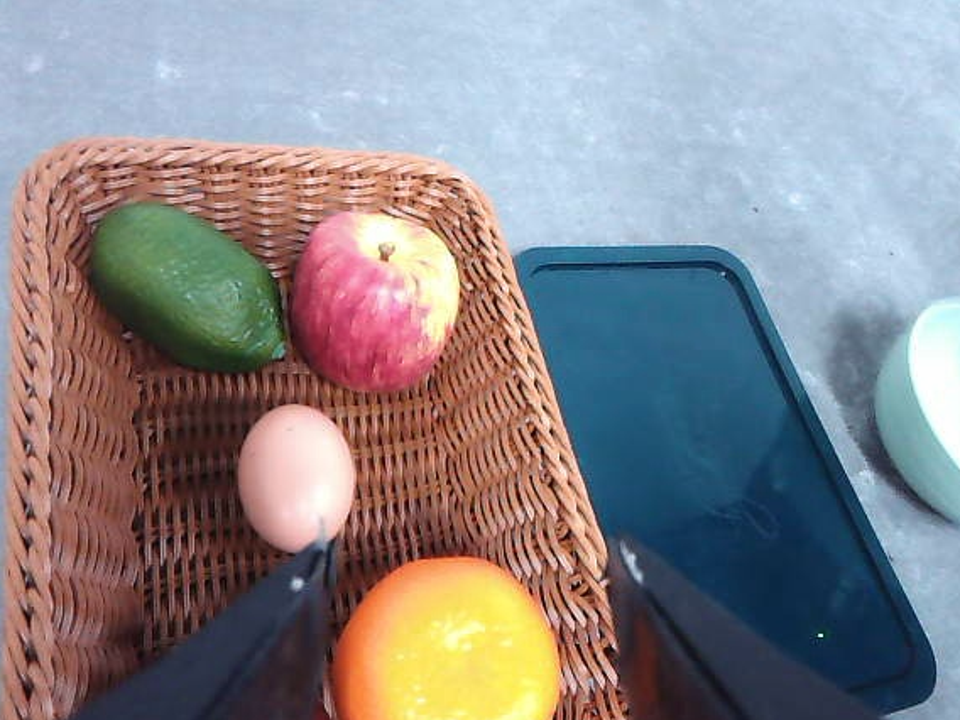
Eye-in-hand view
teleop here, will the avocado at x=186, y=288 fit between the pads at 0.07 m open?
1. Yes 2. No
1
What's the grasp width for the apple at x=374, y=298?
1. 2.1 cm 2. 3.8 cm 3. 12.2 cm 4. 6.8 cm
4
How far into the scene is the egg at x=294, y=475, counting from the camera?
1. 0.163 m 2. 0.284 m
2
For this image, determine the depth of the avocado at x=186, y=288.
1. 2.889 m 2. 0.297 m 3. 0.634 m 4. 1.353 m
2
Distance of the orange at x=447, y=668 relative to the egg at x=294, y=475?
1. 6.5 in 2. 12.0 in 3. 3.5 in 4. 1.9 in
3
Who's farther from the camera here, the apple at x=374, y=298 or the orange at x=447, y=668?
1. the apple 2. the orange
1
